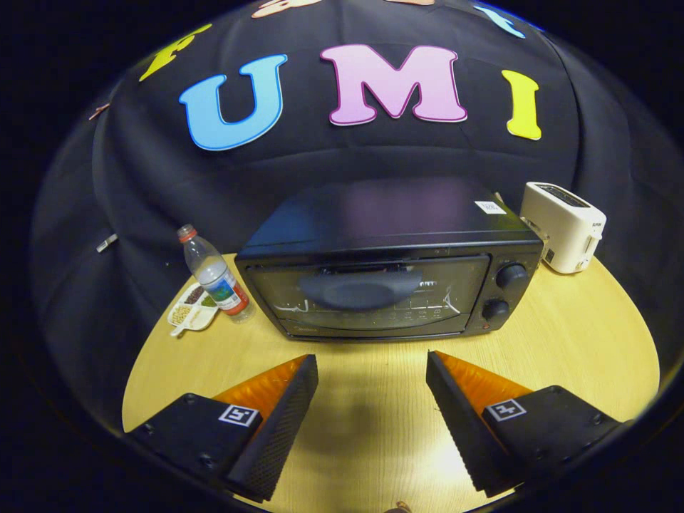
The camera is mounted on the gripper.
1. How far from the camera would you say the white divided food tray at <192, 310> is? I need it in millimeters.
It's roughly 420 mm from the lens.
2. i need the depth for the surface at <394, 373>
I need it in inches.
The camera is 9.9 in from the surface at <394, 373>.
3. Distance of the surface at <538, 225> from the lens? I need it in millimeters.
Around 386 mm.
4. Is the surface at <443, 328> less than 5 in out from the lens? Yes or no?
No
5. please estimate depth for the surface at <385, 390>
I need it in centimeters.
Estimated at 23.3 cm.
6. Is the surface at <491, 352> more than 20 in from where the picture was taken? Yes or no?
No
